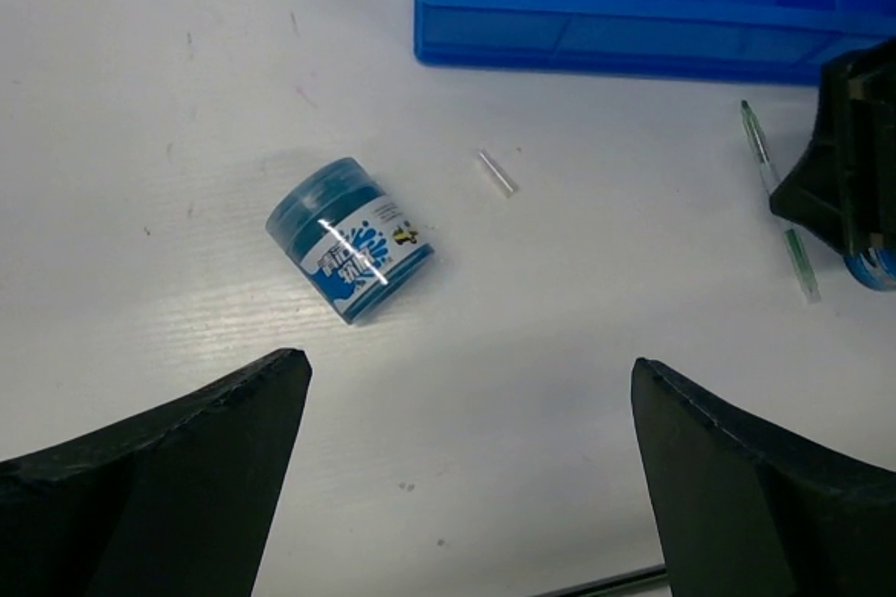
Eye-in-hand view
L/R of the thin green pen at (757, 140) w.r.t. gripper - right
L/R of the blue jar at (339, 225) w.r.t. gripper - left
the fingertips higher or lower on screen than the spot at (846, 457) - higher
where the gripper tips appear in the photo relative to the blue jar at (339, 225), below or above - below
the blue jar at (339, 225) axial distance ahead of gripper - 14.2 cm
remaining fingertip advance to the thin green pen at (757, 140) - 26.0 cm
